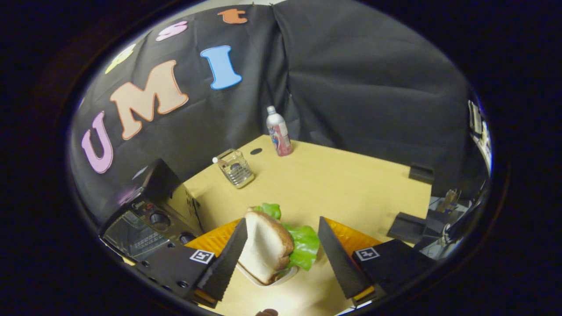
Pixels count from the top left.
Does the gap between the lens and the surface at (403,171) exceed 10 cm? yes
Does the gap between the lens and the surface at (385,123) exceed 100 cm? no
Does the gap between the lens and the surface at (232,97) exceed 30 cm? yes
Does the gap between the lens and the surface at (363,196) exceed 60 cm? no
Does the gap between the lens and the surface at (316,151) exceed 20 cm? yes
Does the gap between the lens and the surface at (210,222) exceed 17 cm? yes
